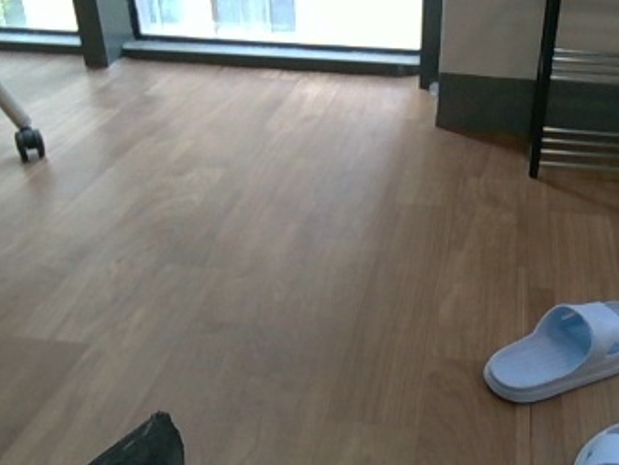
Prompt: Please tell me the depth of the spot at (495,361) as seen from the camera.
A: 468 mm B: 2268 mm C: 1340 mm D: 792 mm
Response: D: 792 mm

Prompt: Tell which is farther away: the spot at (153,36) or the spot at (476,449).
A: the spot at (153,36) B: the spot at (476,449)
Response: A: the spot at (153,36)

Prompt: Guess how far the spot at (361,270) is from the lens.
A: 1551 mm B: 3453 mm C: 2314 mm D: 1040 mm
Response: D: 1040 mm

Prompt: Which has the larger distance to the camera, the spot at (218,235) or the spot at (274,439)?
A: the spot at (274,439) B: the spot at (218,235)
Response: B: the spot at (218,235)

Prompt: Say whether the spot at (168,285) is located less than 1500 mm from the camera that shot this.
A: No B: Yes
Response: B: Yes

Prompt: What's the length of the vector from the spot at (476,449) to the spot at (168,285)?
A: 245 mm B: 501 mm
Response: B: 501 mm

